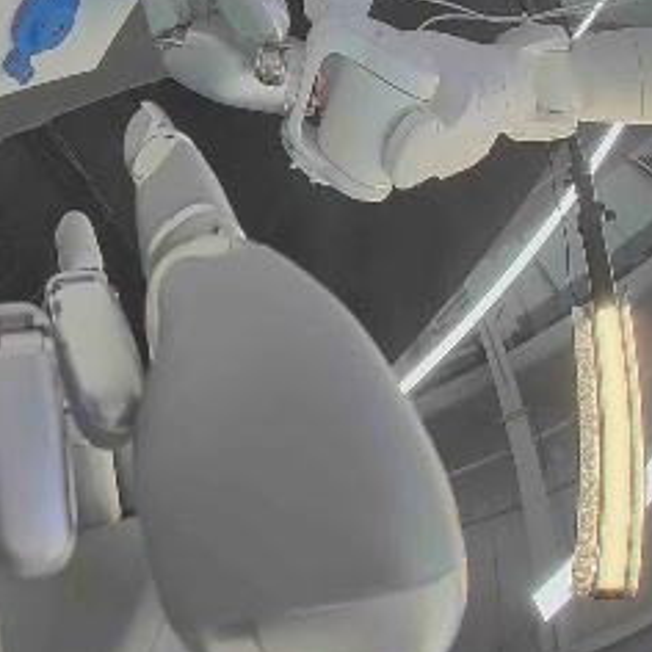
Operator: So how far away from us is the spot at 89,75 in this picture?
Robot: 34.2 centimetres.
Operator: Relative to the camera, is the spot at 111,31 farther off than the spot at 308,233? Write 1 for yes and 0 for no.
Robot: 0
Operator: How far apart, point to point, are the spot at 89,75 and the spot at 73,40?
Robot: 10.5 centimetres.
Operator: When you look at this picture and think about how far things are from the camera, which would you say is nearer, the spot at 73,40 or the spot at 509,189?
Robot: The spot at 73,40.
